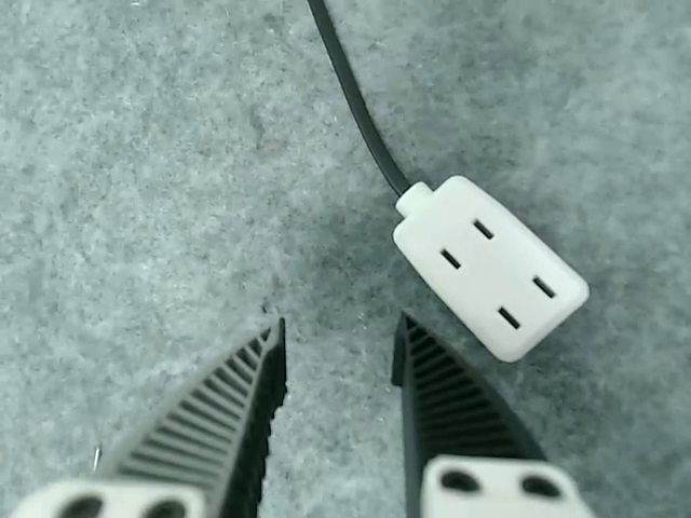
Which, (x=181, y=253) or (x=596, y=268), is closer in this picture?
(x=596, y=268)

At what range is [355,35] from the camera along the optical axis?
16.6cm

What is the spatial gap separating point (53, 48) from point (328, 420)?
179 mm

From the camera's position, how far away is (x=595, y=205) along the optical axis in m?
0.145

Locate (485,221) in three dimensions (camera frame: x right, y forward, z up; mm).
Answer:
(39, 132, 10)

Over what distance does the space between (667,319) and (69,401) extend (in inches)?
7.91

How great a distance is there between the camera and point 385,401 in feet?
0.508

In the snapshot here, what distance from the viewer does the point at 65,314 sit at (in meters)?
0.184

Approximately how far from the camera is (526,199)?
0.150 m

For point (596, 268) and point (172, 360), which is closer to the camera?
point (596, 268)

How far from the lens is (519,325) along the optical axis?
0.126 m

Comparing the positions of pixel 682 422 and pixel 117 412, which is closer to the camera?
pixel 682 422

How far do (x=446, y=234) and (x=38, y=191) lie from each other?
15.9 centimetres

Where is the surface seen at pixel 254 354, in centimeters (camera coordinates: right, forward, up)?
(-2.0, 11.1, -2.2)

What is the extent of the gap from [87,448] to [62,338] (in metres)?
0.041

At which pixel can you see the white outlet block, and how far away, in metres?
(490,266), 0.130 metres

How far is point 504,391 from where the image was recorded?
0.147 m

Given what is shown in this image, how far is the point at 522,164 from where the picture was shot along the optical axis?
0.495ft
